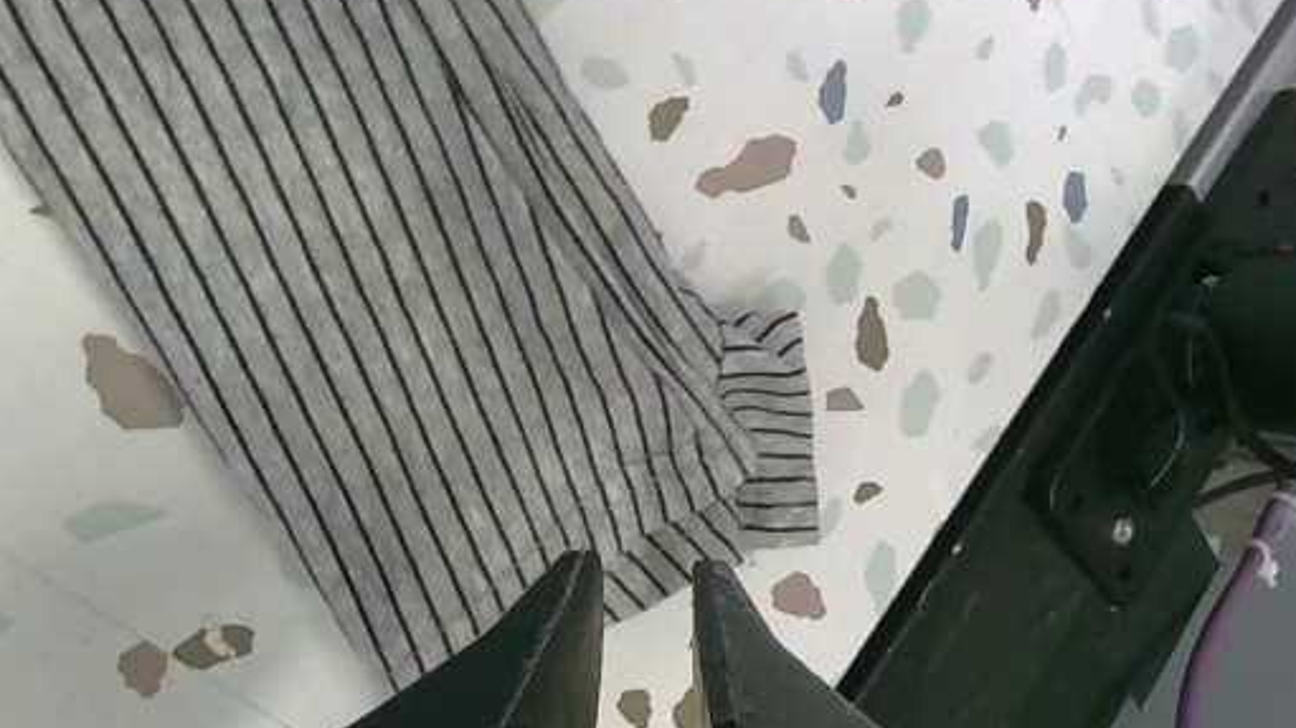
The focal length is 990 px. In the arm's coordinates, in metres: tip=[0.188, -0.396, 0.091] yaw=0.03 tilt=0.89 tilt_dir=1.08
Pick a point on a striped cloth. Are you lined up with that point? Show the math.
Striped cloth: pixel (237, 29)
Spot straight below the gripper: (470, 498)
Error right in the picture ≈ -0.043 m
Error up in the picture ≈ 0.090 m
Picture right, in the arm's axes = (cos(yaw), sin(yaw)) = (cos(0.03), sin(0.03)) = (1.000, 0.030)
Picture up, in the arm's axes = (-sin(yaw), cos(yaw)) = (-0.030, 1.000)
Move = error right × picture right + error up × picture up = -0.043 × (1.000, 0.030) + 0.090 × (-0.030, 1.000) = (-0.046, 0.089) m
Target = tip + move = (0.188, -0.396) + (-0.046, 0.089) = (0.142, -0.307) m
Distance to move = √((-0.046)² + 0.089²) = 0.100 m
Lined up (within 0.02 m)? 0.100 ≥ 0.02, so no
